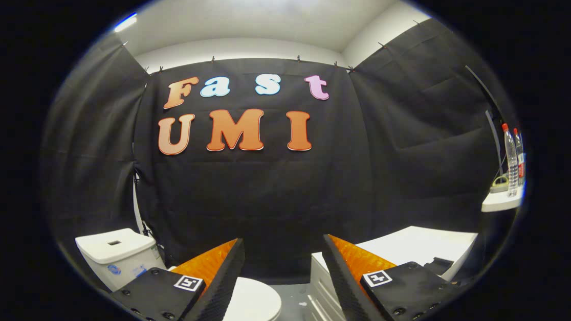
Quick one: depth of the spot at pixel (419, 188) in cm? Answer: 83.8 centimetres.
distance camera the spot at pixel (364, 241)
Give it in cm. Answer: 118.5 centimetres.
What's the range from the camera to the spot at pixel (209, 197) in cm? Answer: 112.5 centimetres.
How far off is the spot at pixel (255, 170) from whoever took this picture in cm? Answer: 117.3 centimetres.
Please report the distance between the lens and the spot at pixel (238, 102). Give it in cm. Answer: 122.9 centimetres.
So how far away from us is the spot at pixel (196, 123) in this picture in cm? Answer: 116.8 centimetres.
